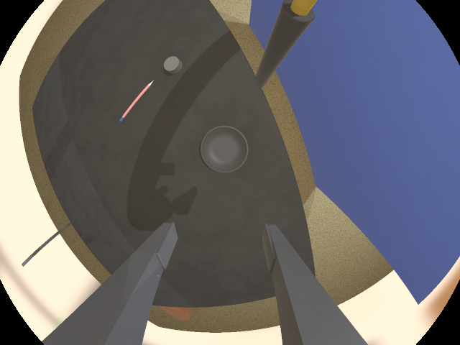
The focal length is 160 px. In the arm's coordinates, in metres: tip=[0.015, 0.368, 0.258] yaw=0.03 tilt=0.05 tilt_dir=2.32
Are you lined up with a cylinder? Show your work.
Cylinder: at (172, 65)
Where the gripper would land: (232, 155)
Gap right in the picture ≈ -0.130 m
Gap up in the picture ≈ 0.217 m
Picture right, in the arm's axes = (cos(yaw), sin(yaw)) = (cos(0.03), sin(0.03)) = (1.000, 0.030)
Picture up, in the arm's axes = (-sin(yaw), cos(yaw)) = (-0.030, 1.000)
Move = gap right × picture right + gap up × picture up = -0.130 × (1.000, 0.030) + 0.217 × (-0.030, 1.000) = (-0.137, 0.213) m
New position = tip + move = (0.015, 0.368) + (-0.137, 0.213) = (-0.122, 0.581) m
Distance to move = √((-0.137)² + 0.213²) = 0.253 m
Lined up (within 0.02 m)? 0.253 ≥ 0.02, so no
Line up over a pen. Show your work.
Pen: at (135, 100)
Where the gripper would land: (232, 155)
Gap right in the picture ≈ -0.244 m
Gap up in the picture ≈ 0.149 m
Picture right, in the arm's axes = (cos(yaw), sin(yaw)) = (cos(0.03), sin(0.03)) = (1.000, 0.030)
Picture up, in the arm's axes = (-sin(yaw), cos(yaw)) = (-0.030, 1.000)
Move = gap right × picture right + gap up × picture up = -0.244 × (1.000, 0.030) + 0.149 × (-0.030, 1.000) = (-0.248, 0.142) m
New position = tip + move = (0.015, 0.368) + (-0.248, 0.142) = (-0.233, 0.510) m
Distance to move = √((-0.248)² + 0.142²) = 0.286 m
Already lined up (within 0.02 m)? 0.286 ≥ 0.02, so no
